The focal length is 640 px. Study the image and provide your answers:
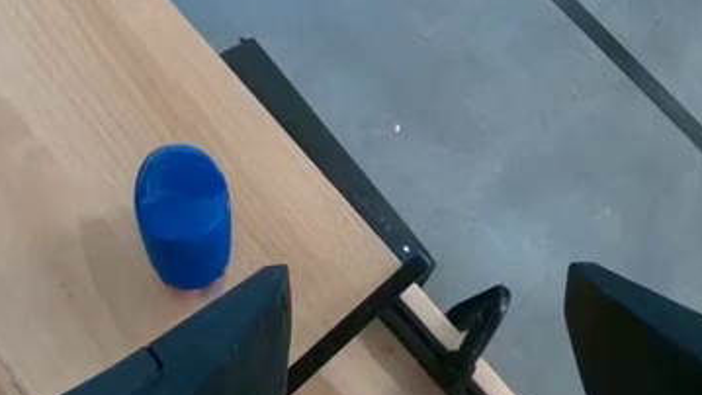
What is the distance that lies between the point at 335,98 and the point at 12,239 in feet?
4.075

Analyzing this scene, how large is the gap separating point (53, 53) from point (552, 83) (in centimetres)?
154.3

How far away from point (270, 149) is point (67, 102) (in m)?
0.121

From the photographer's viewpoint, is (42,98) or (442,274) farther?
(442,274)

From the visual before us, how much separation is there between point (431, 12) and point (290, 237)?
57.21 inches

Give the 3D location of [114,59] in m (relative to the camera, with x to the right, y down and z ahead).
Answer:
(-0.144, -0.084, 0.389)

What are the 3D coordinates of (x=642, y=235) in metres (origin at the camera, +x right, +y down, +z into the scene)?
(0.763, 0.099, 1.620)

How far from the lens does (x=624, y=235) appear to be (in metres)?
1.607

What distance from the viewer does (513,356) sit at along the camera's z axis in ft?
4.688

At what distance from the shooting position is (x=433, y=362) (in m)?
0.507

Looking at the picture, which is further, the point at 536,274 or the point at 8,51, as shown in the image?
the point at 536,274

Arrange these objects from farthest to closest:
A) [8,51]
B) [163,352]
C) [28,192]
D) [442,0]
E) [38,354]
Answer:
[442,0] → [8,51] → [28,192] → [38,354] → [163,352]

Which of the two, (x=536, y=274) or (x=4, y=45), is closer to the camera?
(x=4, y=45)

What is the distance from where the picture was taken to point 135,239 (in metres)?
0.357

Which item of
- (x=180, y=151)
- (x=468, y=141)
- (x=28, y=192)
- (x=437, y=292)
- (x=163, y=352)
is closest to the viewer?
(x=163, y=352)

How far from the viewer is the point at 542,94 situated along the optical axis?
1699 mm

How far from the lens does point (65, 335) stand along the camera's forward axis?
333 mm

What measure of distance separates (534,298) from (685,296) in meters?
0.436

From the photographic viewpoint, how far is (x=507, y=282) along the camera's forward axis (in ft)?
4.879

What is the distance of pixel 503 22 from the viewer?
1.752 m

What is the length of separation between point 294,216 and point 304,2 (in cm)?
134.7

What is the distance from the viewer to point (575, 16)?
5.984ft

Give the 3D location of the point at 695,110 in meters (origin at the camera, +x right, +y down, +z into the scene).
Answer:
(1.019, -0.258, 1.814)
